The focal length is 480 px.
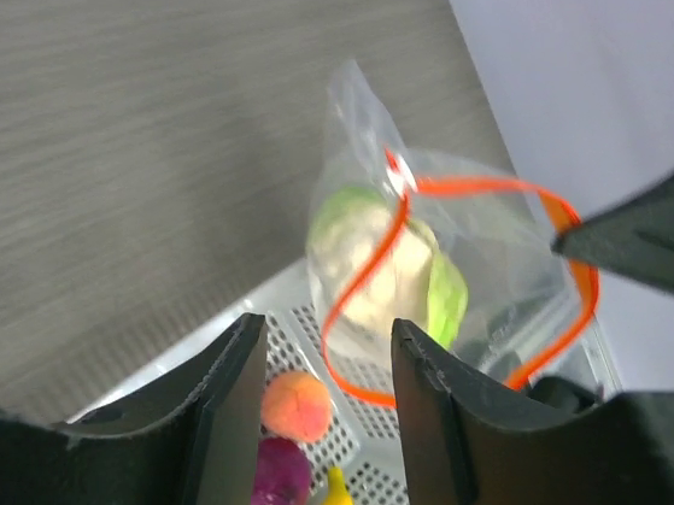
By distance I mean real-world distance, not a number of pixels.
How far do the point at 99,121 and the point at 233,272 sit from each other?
176 millimetres

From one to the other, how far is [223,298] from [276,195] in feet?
0.391

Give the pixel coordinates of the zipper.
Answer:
(380, 256)

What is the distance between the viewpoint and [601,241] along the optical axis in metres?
0.227

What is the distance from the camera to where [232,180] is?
467 millimetres

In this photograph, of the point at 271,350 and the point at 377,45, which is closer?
the point at 271,350

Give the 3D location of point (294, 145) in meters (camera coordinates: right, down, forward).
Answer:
(-0.045, -0.114, 0.510)

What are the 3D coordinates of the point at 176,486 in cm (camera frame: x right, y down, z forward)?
(-2.2, 3.1, 6.2)

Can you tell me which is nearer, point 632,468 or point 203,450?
point 632,468

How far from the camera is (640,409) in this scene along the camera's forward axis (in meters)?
0.034

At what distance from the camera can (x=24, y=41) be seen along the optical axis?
38.6cm

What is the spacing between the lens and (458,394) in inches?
3.26

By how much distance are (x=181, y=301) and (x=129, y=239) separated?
0.070m

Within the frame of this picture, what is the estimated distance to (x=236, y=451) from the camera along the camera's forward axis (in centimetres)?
9.9

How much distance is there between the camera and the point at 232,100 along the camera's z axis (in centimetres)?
47.7

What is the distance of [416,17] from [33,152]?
1.611 feet

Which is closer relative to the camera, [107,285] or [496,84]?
[107,285]

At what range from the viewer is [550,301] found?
0.721 meters
